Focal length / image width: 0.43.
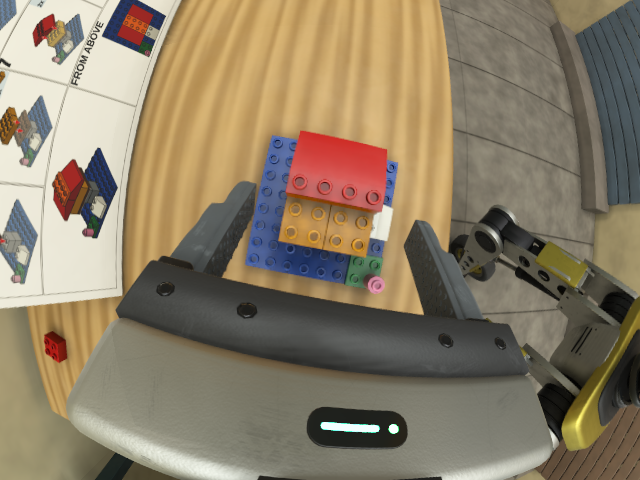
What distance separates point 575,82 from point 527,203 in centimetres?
105.6

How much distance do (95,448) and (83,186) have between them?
0.65 meters

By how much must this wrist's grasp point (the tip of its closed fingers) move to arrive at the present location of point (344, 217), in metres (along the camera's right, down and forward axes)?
(0.009, -0.002, 0.039)

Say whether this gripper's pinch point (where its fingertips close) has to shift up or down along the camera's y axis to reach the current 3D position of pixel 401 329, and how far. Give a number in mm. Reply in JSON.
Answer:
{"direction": "down", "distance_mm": 36}

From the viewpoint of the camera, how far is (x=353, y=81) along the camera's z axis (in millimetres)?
259

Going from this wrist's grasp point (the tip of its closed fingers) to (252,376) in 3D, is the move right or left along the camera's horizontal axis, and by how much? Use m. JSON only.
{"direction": "left", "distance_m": 0.021}

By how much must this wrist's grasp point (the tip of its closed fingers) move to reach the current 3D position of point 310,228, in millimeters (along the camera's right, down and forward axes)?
(-15, 5, 40)

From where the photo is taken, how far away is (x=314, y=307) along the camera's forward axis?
0.06 meters

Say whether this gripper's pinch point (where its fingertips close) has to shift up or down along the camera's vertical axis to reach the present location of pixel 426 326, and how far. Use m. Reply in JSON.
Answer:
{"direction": "down", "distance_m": 0.036}

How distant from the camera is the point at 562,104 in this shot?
1078mm

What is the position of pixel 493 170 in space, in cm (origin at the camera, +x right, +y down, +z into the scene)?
(78.9, -31.6, 104.8)

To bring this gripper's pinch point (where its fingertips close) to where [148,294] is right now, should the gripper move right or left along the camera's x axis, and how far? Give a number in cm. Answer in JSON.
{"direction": "left", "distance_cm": 4.8}

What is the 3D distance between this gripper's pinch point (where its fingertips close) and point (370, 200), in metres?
0.03

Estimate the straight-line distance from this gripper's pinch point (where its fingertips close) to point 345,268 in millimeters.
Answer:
116

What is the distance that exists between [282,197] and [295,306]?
195 mm

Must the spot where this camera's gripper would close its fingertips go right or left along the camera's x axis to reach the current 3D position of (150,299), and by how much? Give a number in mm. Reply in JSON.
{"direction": "left", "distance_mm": 47}

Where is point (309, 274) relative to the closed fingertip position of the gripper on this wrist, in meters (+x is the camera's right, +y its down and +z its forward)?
(-0.018, 0.046, 0.105)

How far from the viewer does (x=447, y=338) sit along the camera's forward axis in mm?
63

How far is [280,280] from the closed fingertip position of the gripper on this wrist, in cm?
13.0

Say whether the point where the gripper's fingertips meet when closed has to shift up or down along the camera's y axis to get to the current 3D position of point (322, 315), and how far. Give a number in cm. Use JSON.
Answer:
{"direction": "down", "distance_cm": 3.1}
